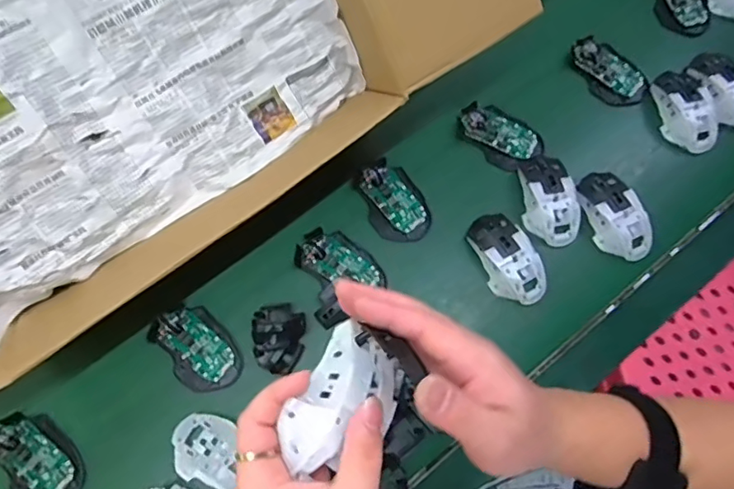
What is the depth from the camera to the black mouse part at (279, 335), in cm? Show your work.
Opposite edges: (279, 303), (279, 375)
Actual size parallel to the image plane ≈ 8.4 cm
Apparent size = 375 − 303 = 72 px
Focal length ≈ 530 px
Depth = focal length × actual size / apparent size = 530 × 8.4 / 72 = 61.8 cm
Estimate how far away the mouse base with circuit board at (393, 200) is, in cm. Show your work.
Opposite edges: (372, 164), (416, 241)
Actual size parallel to the image plane ≈ 11.3 cm
Apparent size = √((416 − 372)² + (241 − 164)²) = 89 px
Depth = focal length × actual size / apparent size = 530 × 11.3 / 89 = 67.3 cm
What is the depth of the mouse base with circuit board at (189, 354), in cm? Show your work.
Opposite edges: (168, 311), (226, 387)
Actual size parallel to the image plane ≈ 11.1 cm
Apparent size = √((226 − 168)² + (387 − 311)²) = 96 px
Depth = focal length × actual size / apparent size = 530 × 11.1 / 96 = 61.3 cm
